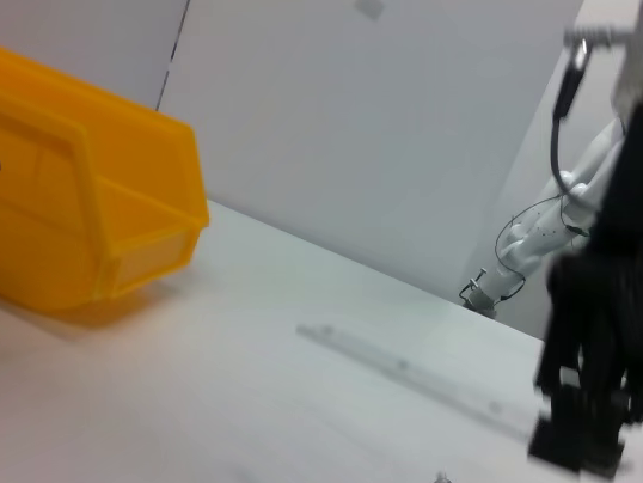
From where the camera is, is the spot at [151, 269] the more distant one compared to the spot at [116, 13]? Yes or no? No.
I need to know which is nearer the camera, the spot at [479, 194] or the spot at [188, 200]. spot at [188, 200]
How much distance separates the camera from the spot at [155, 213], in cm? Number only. 52.2
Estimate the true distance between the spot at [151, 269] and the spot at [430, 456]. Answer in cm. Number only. 21.1
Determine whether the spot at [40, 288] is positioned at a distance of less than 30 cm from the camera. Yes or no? No.
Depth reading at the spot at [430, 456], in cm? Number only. 44.6
